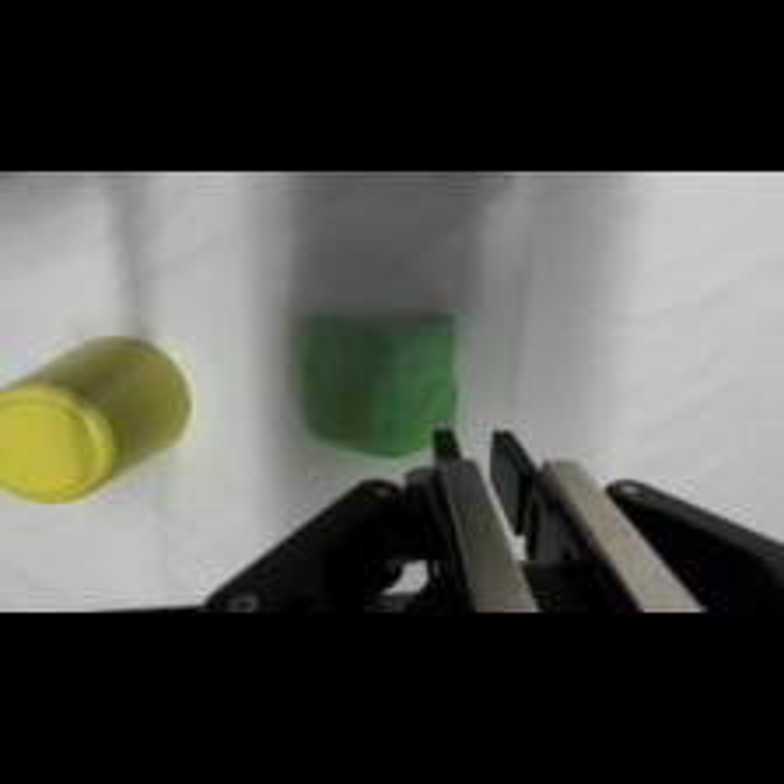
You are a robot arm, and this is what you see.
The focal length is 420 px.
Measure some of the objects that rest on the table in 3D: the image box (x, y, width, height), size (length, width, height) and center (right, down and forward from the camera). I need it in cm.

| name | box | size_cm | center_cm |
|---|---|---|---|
| green cloth block | [301, 315, 154, 143] | [9.6, 8.2, 4.1] | [-0.7, -0.3, 26.2] |

